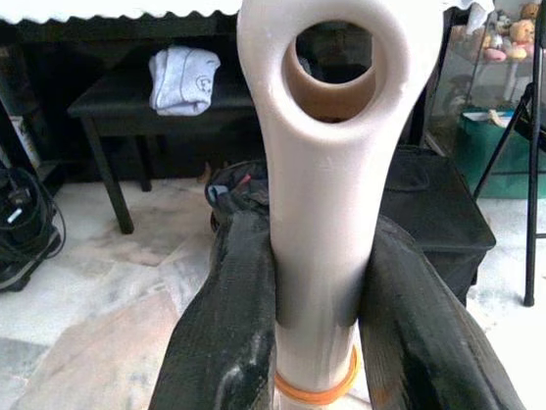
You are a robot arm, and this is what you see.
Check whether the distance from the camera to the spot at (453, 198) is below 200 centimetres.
Yep
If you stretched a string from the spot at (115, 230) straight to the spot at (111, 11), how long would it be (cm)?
60.8
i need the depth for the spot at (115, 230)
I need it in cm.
122.6
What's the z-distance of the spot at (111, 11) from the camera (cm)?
90.3
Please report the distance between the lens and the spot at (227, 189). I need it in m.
0.937
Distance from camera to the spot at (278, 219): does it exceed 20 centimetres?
Nope
